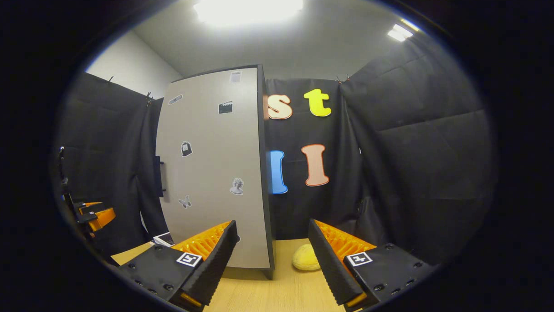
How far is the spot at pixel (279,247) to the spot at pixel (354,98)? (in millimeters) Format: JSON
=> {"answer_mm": 1162}
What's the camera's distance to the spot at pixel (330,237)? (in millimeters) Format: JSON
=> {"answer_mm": 102}
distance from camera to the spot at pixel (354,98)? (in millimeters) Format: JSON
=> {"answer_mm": 842}
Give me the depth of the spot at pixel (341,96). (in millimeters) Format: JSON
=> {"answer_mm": 974}
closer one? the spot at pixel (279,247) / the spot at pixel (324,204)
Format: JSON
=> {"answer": "spot at pixel (279,247)"}
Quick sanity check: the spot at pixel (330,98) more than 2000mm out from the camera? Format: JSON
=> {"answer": false}
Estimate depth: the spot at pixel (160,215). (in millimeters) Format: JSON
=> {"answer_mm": 730}
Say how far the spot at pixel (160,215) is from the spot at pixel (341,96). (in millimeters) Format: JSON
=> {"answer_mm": 1738}
